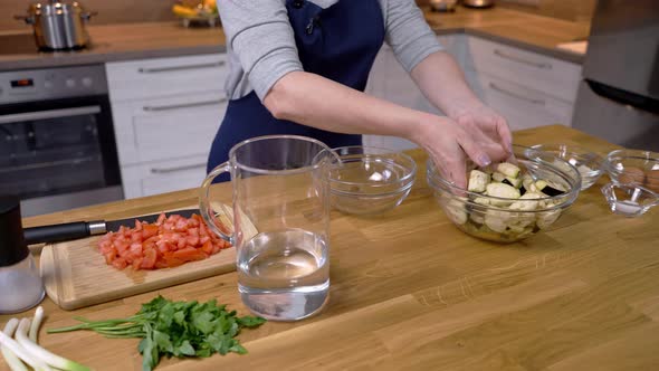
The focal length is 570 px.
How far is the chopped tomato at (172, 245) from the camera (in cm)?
84.0
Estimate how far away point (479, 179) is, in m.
0.896
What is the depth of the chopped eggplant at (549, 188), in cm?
90.9
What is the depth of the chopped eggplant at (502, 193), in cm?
87.3
